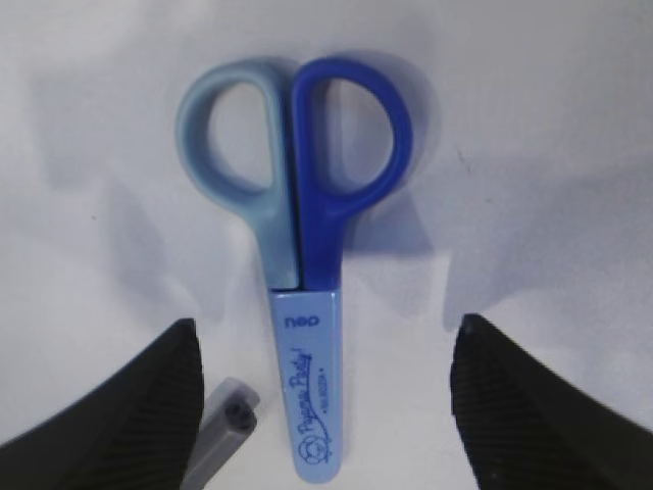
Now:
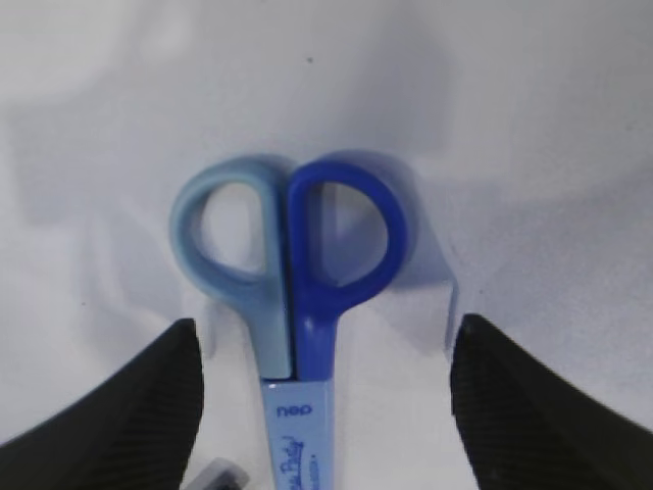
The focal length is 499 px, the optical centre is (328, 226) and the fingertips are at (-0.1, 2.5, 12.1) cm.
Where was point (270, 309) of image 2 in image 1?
[277, 217]
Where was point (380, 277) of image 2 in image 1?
[384, 181]
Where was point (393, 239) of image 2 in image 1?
[398, 142]
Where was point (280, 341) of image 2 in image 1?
[286, 250]
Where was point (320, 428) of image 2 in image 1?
[328, 340]
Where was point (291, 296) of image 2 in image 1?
[297, 202]
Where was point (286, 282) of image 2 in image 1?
[291, 187]
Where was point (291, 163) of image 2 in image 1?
[296, 64]
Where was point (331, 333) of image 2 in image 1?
[337, 241]
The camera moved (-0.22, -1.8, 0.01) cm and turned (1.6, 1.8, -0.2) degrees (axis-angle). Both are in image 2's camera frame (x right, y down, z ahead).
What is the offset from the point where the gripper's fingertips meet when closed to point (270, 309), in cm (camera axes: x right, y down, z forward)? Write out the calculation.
In image 1: (277, 217)
Lens distortion: small
Without the rotation = (277, 217) rotated by (-1.6, -1.8, 0.2) degrees = (261, 231)
Disparity in y = 231 - 309 = -78 px
Pixels from centre = 231 - 226 = 5 px
Depth = (focal length * move down - pixels from centre * move ahead) / disparity = (499 * (-1.8) - 5 * 0.01) / (-78) = (-898.2 - 0.05) / (-78) = -898.25 / (-78) = 11.5 cm
Right of the camera = (x - centre x) * depth / focal length = (270 - 328) * 11.5 / 499 = -1.3 cm
Down from the camera = (y - centre y) * depth / focal length = (309 - 226) * 11.5 / 499 = 1.9 cm
From the fingertips = (right, down, depth) - fingertips = (-1.3, 1.9, 11.5) - (-0.1, 2.5, 12.1) = (-1.2, -0.6, -0.6) cm
Between the fingers? yes
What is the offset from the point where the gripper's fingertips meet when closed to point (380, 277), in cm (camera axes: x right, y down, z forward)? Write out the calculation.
In image 1: (384, 181)
Lens distortion: small
Without the rotation = (384, 181) rotated by (-1.6, -1.8, 0.2) degrees = (368, 195)
Disparity in y = 195 - 277 = -82 px
Pixels from centre = 195 - 226 = -31 px
Depth = (focal length * move down - pixels from centre * move ahead) / disparity = (499 * (-1.8) - (-31) * 0.01) / (-82) = (-898.2 - (-0.31)) / (-82) = -897.89 / (-82) = 10.9 cm
Right of the camera = (x - centre x) * depth / focal length = (380 - 328) * 10.9 / 499 = 1.1 cm
Down from the camera = (y - centre y) * depth / focal length = (277 - 226) * 10.9 / 499 = 1.1 cm
From the fingertips = (right, down, depth) - fingertips = (1.1, 1.1, 10.9) - (-0.1, 2.5, 12.1) = (1.2, -1.4, -1.2) cm
Between the fingers? maybe
